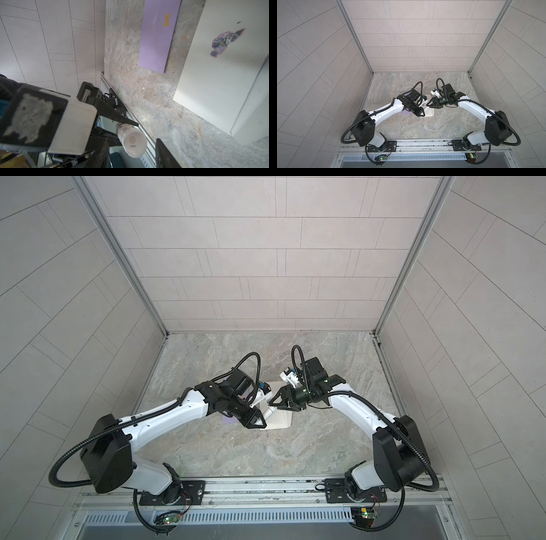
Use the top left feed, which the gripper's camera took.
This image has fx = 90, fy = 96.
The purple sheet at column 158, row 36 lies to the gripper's right.
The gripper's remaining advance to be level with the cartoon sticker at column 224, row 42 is 0.094 m.
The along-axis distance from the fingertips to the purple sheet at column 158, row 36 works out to 0.206 m.
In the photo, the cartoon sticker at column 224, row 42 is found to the right of the gripper.
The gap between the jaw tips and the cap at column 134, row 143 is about 0.009 m.
